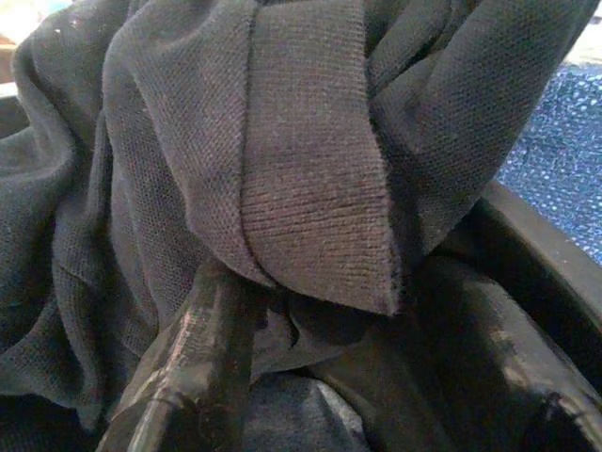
the dark grey knit garment at pixel x=281, y=152 → pixel x=339, y=244 length ... 0.018 m
depth reading for pixel x=339, y=244 ... 0.063 m
camera range to the dark grey knit garment at pixel x=281, y=152 ... 0.064 m
pixel x=228, y=312 → pixel x=256, y=131 length ... 0.032 m
measured depth of pixel x=47, y=248 ... 0.104 m
lens-to-pixel x=228, y=312 distance ... 0.068 m
far object pixel x=71, y=405 vs pixel x=371, y=67 ... pixel x=71, y=405
